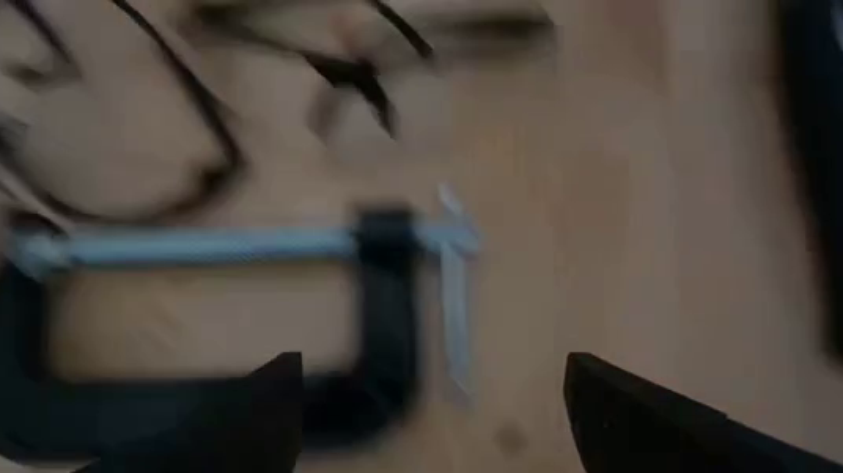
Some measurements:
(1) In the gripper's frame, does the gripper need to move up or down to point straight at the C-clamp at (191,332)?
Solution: down
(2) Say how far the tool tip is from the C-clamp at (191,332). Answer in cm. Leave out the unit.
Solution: 10.5
